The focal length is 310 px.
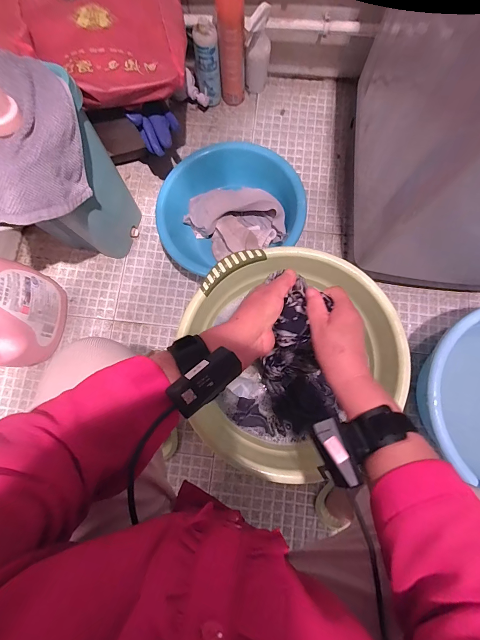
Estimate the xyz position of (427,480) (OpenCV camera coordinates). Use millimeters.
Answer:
(163, 140, 272)

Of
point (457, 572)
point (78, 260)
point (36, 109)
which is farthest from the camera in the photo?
point (78, 260)

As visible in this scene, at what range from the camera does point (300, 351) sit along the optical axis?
470 mm

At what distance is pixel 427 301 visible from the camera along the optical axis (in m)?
0.793

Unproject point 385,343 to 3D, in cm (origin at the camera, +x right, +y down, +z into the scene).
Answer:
(29.0, 4.6, 62.0)

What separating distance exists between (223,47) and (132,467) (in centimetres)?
92.1

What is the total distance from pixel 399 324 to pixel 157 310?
562mm

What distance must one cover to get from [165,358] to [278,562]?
195 mm

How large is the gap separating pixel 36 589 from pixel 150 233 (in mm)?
788

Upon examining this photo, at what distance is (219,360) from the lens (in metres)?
0.289

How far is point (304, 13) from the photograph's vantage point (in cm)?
74.9

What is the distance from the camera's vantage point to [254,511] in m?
0.710

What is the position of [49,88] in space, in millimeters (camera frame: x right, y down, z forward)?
(-281, -341, 461)

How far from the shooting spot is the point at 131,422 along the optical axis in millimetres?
280

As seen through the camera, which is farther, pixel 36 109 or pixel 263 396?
pixel 263 396

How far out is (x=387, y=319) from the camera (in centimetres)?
61.1

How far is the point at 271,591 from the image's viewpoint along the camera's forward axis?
7.88 inches

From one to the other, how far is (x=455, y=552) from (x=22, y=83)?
0.738 meters

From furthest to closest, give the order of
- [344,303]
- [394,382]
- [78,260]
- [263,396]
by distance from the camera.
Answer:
1. [78,260]
2. [263,396]
3. [394,382]
4. [344,303]

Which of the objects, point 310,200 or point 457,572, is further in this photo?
point 310,200

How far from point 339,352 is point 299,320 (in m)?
0.062

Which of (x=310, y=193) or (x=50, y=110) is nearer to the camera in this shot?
(x=50, y=110)

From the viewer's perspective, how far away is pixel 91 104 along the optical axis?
0.586 metres
